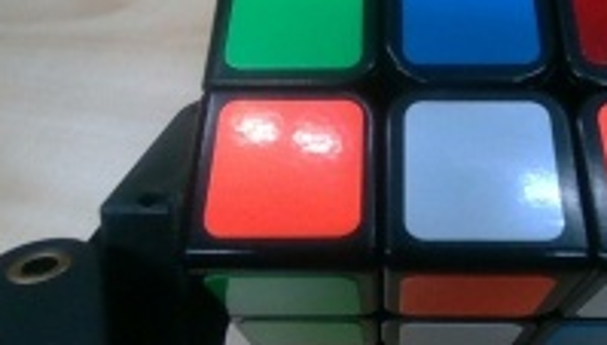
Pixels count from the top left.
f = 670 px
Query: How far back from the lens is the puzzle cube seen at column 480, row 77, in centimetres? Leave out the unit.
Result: 5.9
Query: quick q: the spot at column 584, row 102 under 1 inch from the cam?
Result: No.
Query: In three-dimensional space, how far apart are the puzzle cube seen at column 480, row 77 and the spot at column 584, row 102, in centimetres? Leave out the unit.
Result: 1.0
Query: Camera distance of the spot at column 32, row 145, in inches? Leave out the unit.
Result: 7.2
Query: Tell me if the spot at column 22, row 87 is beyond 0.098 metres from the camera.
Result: Yes.
